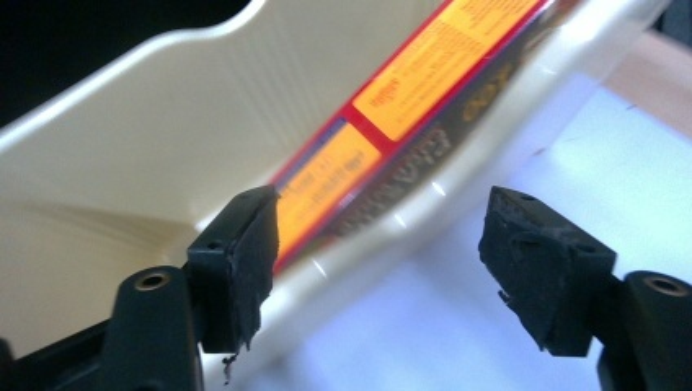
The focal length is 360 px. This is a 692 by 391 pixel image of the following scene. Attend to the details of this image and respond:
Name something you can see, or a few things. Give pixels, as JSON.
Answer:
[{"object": "tub", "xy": [456, 175]}]

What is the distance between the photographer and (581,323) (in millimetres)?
72

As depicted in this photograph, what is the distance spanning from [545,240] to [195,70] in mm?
210

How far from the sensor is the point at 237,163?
28.4 cm

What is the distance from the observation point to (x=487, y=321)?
25.1 cm

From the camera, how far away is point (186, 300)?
0.06 meters

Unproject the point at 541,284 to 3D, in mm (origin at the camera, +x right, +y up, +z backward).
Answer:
(43, -20, -77)

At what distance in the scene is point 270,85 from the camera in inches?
9.86

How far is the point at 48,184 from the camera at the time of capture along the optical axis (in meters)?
0.21

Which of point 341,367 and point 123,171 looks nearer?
point 123,171

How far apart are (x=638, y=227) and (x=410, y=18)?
0.757 ft

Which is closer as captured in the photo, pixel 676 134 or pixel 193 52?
pixel 193 52

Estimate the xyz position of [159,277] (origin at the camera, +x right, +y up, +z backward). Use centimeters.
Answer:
(-3.6, -1.6, -6.8)

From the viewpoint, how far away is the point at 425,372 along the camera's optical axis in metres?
0.25

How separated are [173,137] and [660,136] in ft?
1.20

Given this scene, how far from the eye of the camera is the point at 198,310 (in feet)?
0.23

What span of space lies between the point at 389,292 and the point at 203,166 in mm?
170

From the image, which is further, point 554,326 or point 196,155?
point 196,155
